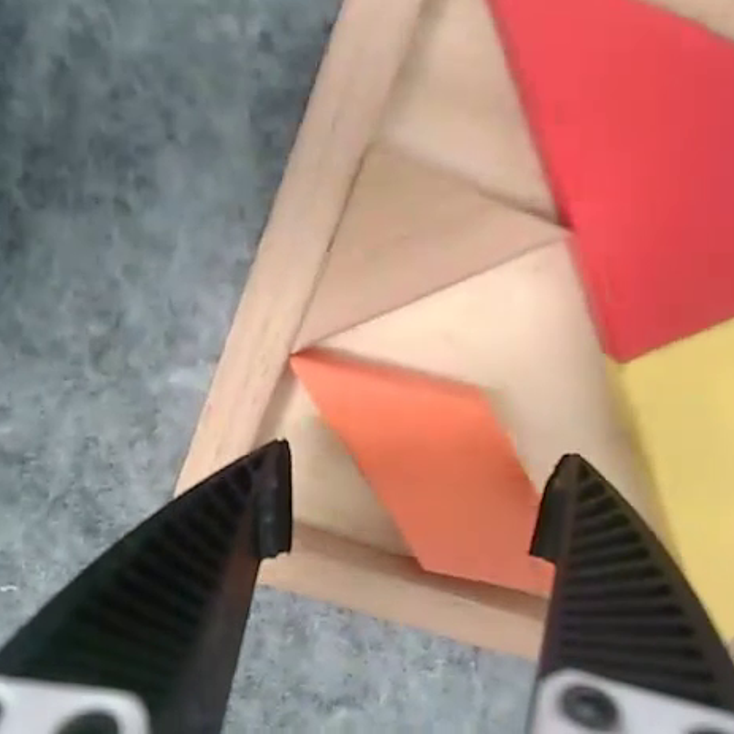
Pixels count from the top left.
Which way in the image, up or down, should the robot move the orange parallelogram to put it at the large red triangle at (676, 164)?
up
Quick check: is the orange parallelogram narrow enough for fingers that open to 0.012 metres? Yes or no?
no
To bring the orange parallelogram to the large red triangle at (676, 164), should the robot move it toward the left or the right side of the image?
right
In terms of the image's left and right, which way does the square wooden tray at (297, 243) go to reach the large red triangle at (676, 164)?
right
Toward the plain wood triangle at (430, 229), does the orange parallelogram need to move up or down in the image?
up
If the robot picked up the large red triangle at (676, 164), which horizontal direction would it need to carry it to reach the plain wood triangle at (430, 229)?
left
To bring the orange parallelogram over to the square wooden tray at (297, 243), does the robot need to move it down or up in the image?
up
